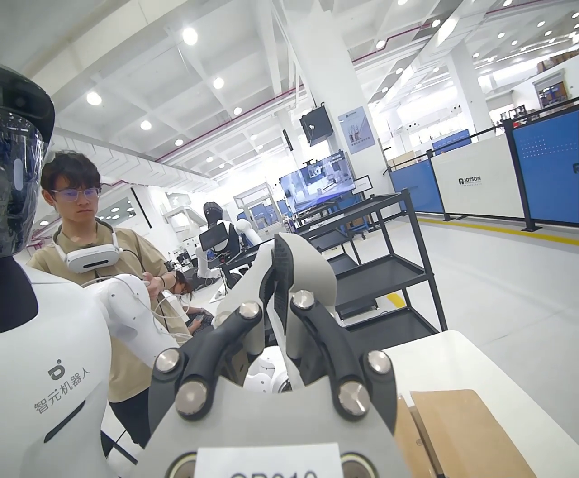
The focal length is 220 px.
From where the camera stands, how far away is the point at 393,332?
3.644ft

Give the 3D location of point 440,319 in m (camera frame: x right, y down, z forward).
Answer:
(0.664, 0.323, 0.891)

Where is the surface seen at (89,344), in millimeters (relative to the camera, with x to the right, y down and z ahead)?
(-300, 157, 330)

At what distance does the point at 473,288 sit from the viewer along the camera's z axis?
168.2 cm

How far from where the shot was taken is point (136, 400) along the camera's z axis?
0.710m

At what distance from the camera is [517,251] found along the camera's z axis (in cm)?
186.4

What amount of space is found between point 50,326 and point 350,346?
411 millimetres

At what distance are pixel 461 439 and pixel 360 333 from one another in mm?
945

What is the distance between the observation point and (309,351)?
8.9cm

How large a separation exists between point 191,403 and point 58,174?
3.181 feet

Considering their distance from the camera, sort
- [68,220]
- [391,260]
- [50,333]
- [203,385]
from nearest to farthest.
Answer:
[203,385] < [50,333] < [68,220] < [391,260]

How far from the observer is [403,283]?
0.875 metres

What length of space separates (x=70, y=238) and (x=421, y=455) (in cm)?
110.4

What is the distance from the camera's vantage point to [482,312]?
1429 mm

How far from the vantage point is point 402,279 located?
89.6cm

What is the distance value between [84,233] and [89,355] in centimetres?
64.6

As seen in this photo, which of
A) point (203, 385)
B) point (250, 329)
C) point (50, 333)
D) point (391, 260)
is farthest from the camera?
point (391, 260)

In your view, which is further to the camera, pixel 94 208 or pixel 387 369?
pixel 94 208

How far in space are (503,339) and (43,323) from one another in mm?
1901

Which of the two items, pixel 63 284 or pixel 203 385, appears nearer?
pixel 203 385

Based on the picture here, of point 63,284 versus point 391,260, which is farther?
point 391,260

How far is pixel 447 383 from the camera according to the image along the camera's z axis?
0.566 m

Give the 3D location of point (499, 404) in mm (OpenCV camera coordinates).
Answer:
(506, 371, 457)
